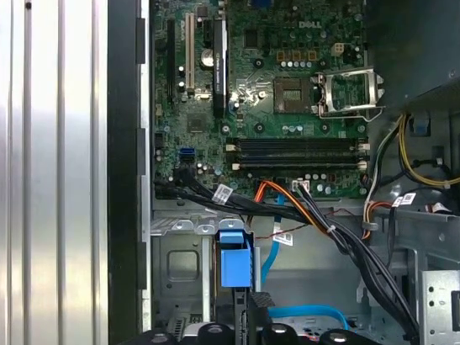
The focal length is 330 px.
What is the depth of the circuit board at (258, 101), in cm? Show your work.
Actual span ~ 19.9 cm
Edges: (257, 179), (260, 8)
Span in the image = sqrt((260 - 257)**2 + (179 - 8)**2) = 171 px
Depth = focal length * actual span / span in the image = 330 * 19.9 / 171 = 38.4 cm
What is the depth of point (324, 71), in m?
0.383
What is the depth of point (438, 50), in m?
0.273
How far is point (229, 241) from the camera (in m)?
0.236
